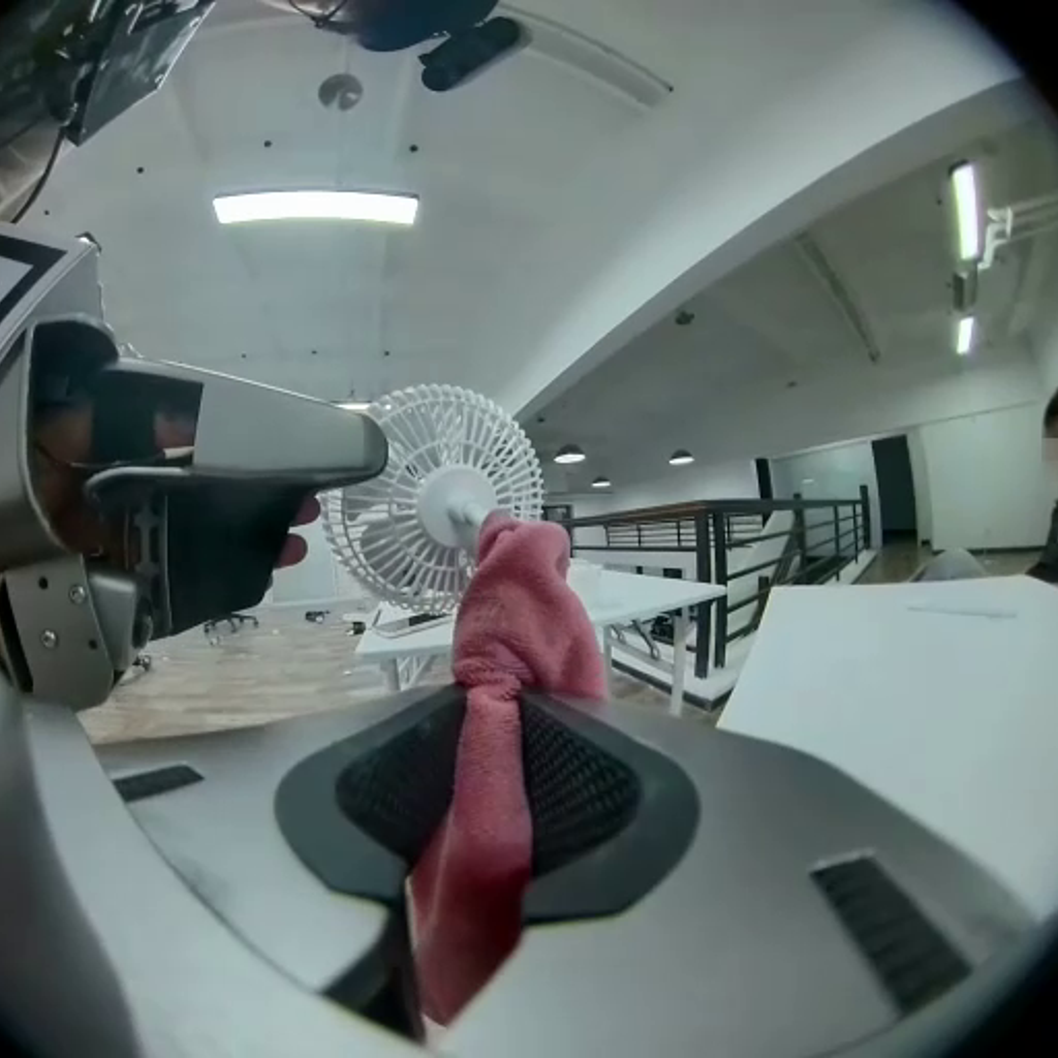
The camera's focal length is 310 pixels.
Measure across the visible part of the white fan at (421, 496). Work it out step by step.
Physical size ≈ 13.1 cm
Opposite edges: (352, 571), (501, 411)
Size in pixels = sqrt((501 - 352)^2 + (571 - 411)^2) = 219 px
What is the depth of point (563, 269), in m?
2.02
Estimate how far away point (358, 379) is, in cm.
455.5
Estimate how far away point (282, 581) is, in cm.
438.5
